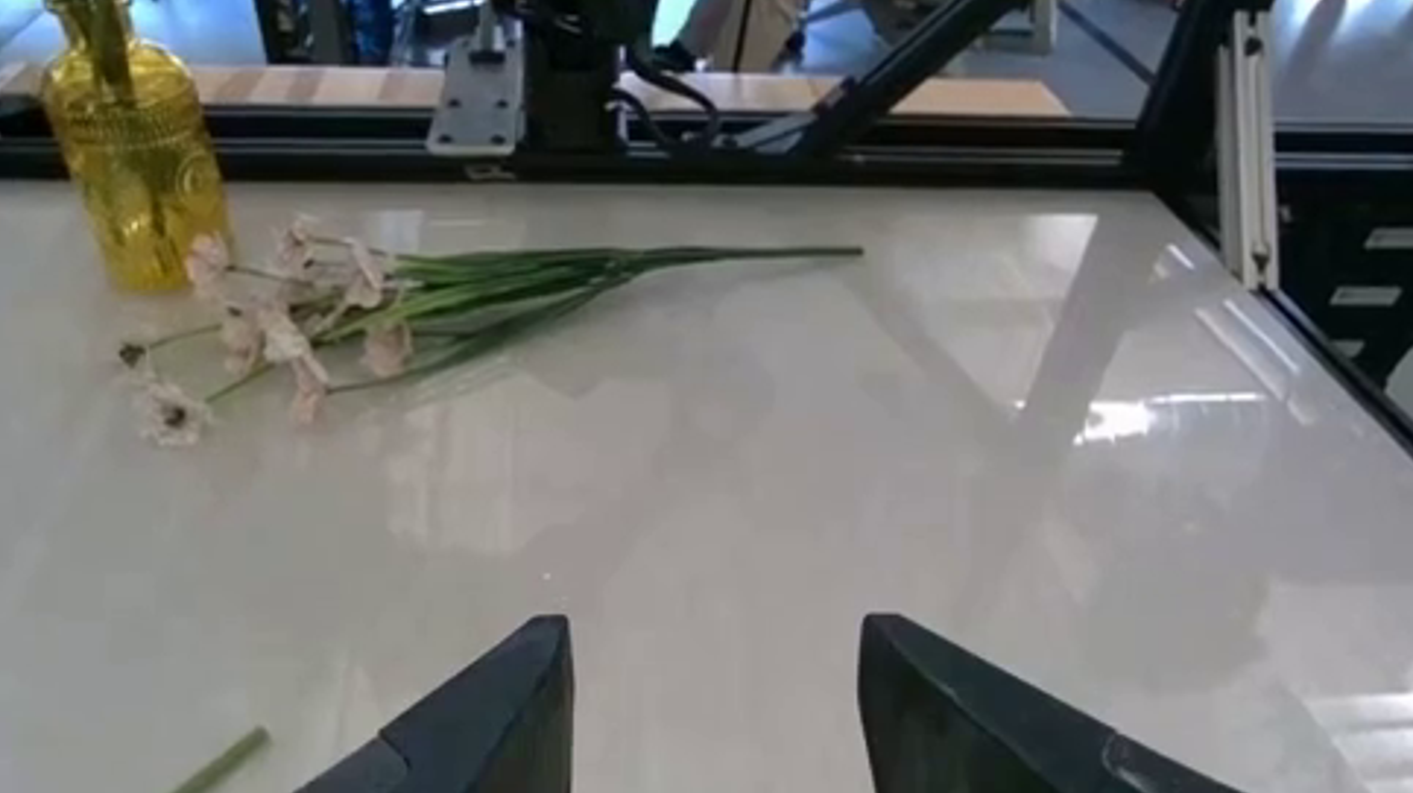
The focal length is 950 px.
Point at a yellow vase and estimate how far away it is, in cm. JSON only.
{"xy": [124, 106], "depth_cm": 41.7}
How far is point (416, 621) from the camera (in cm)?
32.2
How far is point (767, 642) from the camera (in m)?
0.322
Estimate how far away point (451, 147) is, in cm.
54.9
